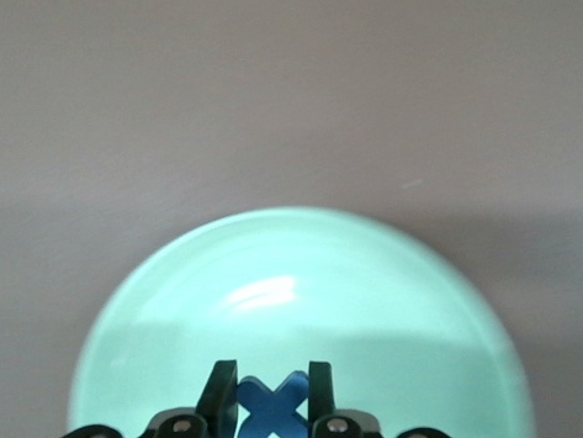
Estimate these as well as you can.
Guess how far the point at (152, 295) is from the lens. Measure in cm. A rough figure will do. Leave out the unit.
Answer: 23
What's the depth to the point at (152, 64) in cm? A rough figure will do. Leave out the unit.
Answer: 25
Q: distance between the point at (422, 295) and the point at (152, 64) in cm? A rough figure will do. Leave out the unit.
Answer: 18
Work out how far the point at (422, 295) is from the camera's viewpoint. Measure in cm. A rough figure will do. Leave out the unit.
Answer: 22
